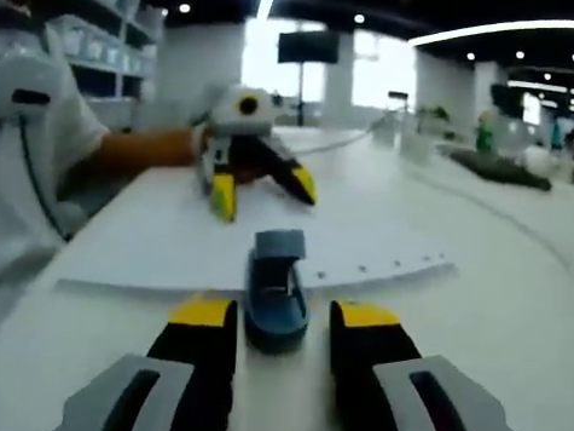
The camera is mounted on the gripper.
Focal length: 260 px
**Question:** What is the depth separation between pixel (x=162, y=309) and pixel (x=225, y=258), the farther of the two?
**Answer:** roughly 0.05 m

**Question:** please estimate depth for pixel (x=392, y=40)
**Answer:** roughly 3.83 m

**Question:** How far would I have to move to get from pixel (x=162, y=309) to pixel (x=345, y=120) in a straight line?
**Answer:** roughly 4.65 m

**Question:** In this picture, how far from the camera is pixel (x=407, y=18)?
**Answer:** roughly 3.09 m

